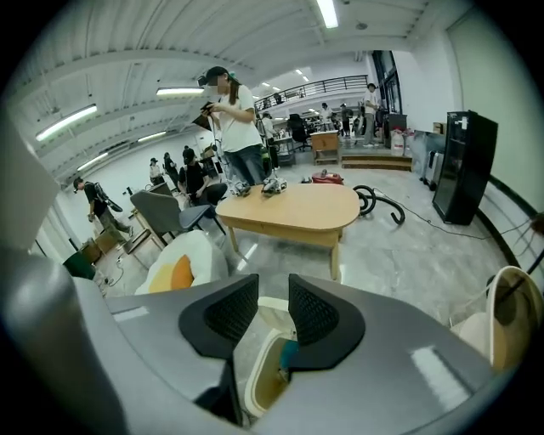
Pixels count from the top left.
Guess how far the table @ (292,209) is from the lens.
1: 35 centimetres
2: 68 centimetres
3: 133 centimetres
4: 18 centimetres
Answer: 2
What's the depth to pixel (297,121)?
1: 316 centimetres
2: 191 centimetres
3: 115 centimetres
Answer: 1
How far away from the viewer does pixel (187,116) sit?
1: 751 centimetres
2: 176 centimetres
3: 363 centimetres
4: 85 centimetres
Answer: 3
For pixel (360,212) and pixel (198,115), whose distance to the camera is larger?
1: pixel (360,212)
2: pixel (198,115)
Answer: 2
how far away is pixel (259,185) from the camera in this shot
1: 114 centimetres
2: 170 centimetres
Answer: 1
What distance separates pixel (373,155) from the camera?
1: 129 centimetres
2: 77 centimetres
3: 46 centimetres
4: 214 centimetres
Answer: 4
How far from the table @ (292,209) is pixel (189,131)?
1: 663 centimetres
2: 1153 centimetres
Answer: 1
